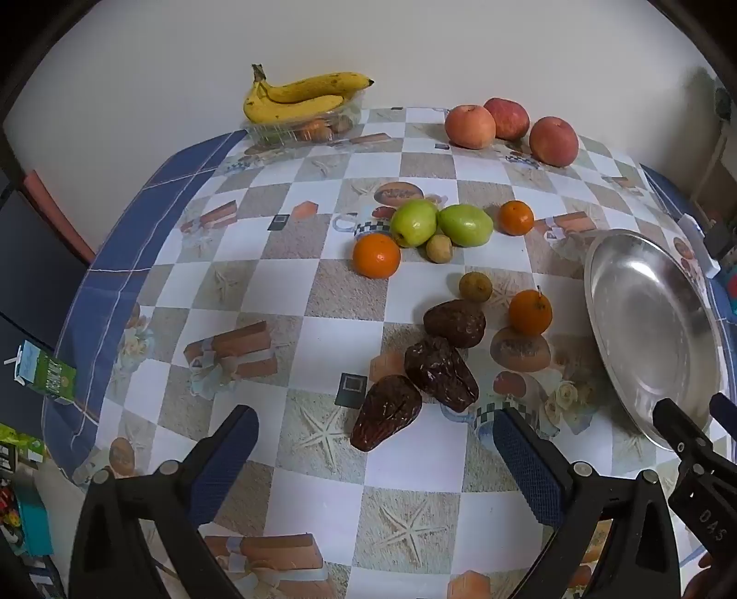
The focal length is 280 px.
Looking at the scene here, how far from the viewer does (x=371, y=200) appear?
0.943 feet

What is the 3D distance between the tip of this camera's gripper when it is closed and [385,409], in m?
0.039

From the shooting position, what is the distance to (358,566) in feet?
0.459

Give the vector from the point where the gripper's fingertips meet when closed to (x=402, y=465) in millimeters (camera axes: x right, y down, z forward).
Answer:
(20, 61, 43)

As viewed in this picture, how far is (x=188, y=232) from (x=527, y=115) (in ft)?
1.728

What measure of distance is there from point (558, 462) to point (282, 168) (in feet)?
1.375

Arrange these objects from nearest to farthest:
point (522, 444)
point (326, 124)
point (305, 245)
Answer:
point (522, 444)
point (305, 245)
point (326, 124)

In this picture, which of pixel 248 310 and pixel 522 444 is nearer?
pixel 522 444

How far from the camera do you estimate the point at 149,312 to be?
0.843ft

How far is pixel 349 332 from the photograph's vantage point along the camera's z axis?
0.727 ft

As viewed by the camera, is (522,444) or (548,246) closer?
(522,444)

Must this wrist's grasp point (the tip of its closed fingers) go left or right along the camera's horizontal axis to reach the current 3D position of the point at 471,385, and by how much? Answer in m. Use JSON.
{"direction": "right", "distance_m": 0.065}

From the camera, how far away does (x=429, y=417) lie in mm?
186

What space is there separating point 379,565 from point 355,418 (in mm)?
111

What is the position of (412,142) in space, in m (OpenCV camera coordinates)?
(0.056, -0.259, 0.341)

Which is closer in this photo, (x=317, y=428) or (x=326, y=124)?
(x=317, y=428)

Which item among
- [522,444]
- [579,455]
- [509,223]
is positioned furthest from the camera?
[509,223]

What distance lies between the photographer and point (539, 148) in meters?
0.292

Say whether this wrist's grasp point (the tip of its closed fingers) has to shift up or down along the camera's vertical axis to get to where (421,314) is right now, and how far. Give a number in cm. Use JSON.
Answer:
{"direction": "up", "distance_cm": 4.3}

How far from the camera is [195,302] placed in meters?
0.254

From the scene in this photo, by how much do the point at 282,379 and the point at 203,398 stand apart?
7.9 centimetres

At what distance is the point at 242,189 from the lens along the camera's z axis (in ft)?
1.080

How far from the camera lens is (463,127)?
29.4 cm

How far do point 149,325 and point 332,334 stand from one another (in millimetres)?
223

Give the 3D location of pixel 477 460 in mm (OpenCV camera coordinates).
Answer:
(72, 93, 169)

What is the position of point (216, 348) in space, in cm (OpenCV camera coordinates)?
(-14.2, 2.2, 22.7)

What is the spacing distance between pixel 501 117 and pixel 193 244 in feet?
1.532
